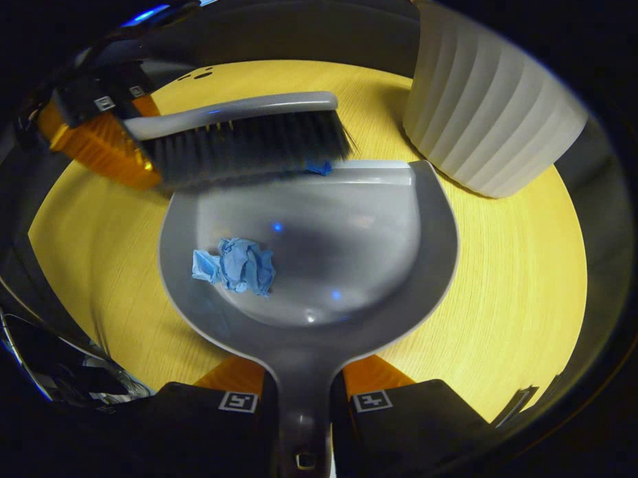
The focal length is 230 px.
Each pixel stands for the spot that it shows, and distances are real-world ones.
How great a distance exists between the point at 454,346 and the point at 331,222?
0.512ft

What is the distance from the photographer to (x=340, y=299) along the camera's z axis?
0.494 feet

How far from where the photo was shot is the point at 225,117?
0.11 metres

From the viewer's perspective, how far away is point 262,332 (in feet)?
0.43

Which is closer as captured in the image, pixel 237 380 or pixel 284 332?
pixel 237 380

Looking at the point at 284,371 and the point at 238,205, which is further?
the point at 238,205

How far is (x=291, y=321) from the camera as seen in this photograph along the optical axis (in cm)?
14.4

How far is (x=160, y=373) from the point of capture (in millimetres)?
118

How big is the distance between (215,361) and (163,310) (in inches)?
2.60

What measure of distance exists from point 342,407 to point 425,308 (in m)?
0.08

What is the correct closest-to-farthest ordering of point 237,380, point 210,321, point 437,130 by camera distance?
1. point 237,380
2. point 210,321
3. point 437,130

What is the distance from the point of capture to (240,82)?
0.29 m

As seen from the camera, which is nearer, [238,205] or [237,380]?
[237,380]

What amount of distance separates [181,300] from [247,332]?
0.05 meters

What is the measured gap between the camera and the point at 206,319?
11.7 cm

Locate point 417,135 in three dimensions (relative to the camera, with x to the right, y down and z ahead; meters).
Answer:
(0.109, -0.125, 0.196)

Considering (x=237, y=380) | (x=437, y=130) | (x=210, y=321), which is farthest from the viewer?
(x=437, y=130)

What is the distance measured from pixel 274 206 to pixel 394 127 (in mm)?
190

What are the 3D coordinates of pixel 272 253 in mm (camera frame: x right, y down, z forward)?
(-34, 12, 160)

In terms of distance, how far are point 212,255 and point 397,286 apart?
0.14m

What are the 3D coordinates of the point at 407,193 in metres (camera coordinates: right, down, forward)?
(0.076, -0.044, 0.174)

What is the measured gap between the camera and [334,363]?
10.3cm

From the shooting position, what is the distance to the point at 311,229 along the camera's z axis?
0.551ft
